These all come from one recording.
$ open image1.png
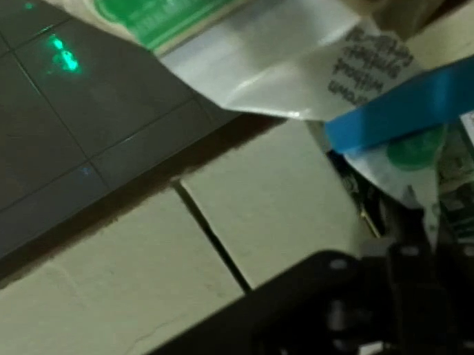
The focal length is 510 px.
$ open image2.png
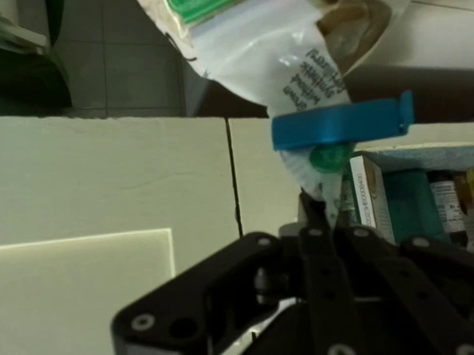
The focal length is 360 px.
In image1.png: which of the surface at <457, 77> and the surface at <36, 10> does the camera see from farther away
The surface at <36, 10>.
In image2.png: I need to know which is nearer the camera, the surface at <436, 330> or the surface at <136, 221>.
The surface at <436, 330>.
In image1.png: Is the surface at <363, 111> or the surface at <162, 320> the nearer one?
The surface at <363, 111>.
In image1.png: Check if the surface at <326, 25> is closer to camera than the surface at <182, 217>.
Yep.
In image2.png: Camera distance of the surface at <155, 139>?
Roughly 8.9 in.
